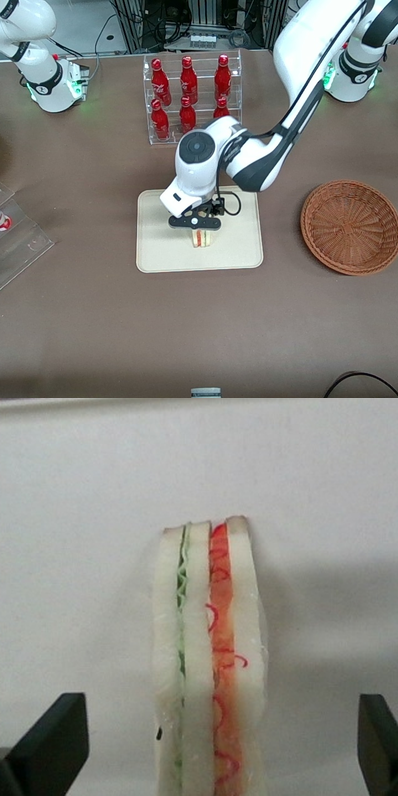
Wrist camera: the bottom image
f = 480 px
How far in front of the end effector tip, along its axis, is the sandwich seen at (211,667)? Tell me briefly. Roughly 0.041 metres ahead of the tips.
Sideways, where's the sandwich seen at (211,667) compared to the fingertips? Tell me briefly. Probably 0.009 metres to the left.
